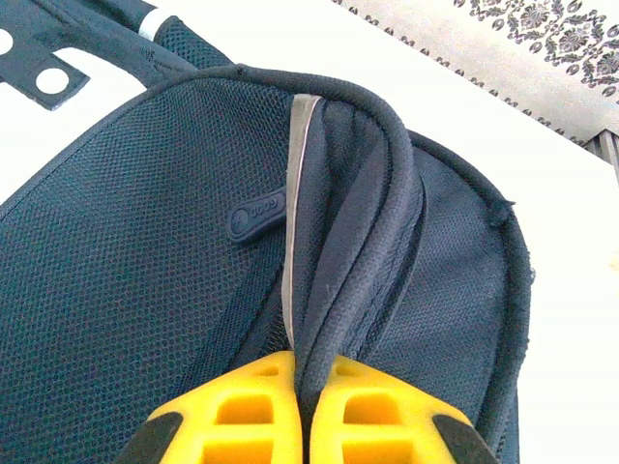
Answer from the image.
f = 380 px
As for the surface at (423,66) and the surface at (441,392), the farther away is the surface at (423,66).
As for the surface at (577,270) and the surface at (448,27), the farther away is the surface at (448,27).
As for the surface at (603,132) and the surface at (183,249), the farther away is the surface at (603,132).
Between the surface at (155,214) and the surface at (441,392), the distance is 0.11 metres.
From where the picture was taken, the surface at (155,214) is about 0.14 metres away.
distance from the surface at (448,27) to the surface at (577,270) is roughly 0.36 metres
